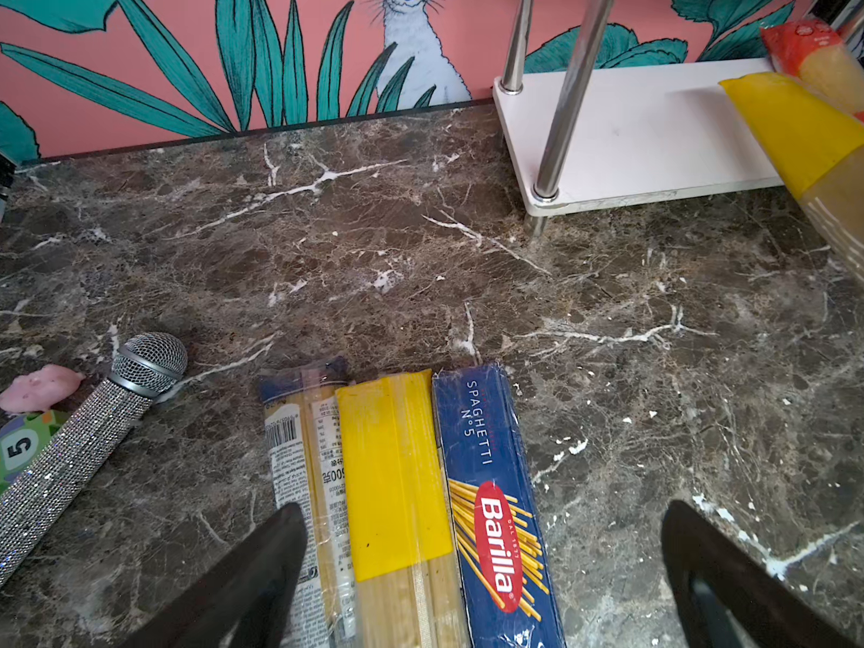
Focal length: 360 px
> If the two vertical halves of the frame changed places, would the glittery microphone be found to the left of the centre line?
no
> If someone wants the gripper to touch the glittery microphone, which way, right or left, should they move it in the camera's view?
left
